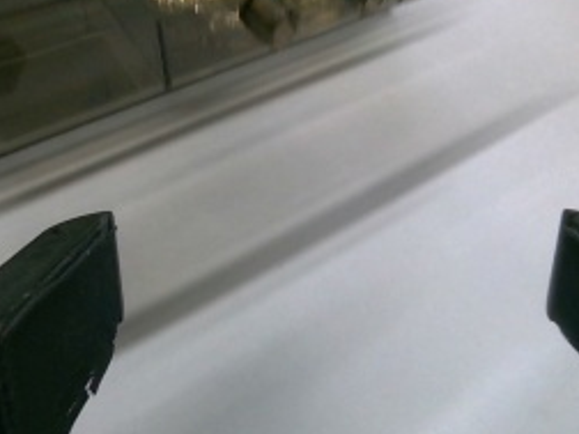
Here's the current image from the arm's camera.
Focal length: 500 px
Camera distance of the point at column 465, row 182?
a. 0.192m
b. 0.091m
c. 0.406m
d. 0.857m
a

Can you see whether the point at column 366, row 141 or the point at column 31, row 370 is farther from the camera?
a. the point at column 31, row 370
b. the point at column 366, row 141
b

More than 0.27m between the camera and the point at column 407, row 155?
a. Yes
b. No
b

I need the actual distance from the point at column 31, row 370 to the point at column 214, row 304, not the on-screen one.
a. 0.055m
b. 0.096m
b

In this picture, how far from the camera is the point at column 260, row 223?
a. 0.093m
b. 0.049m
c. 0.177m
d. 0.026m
c

